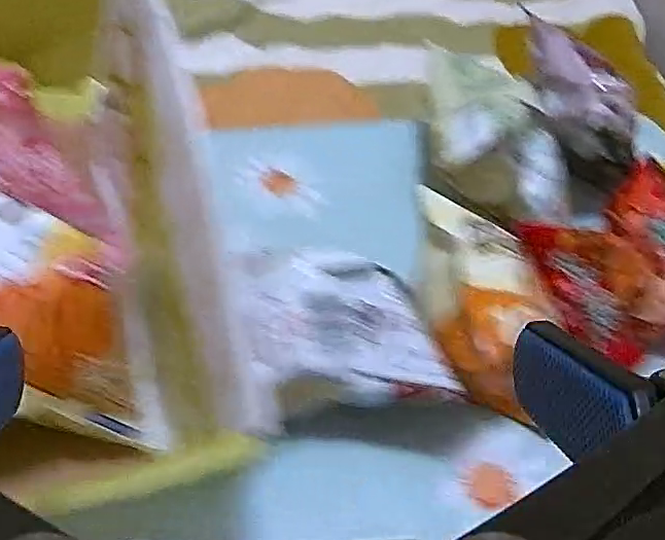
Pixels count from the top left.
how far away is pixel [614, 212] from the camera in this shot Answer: roughly 41.6 cm
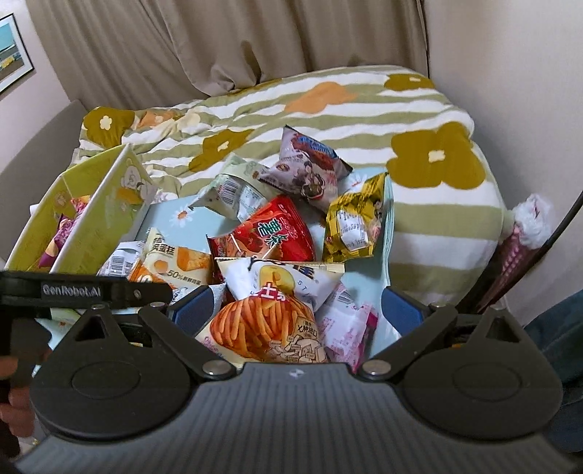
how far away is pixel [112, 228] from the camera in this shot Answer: roughly 35.3 cm
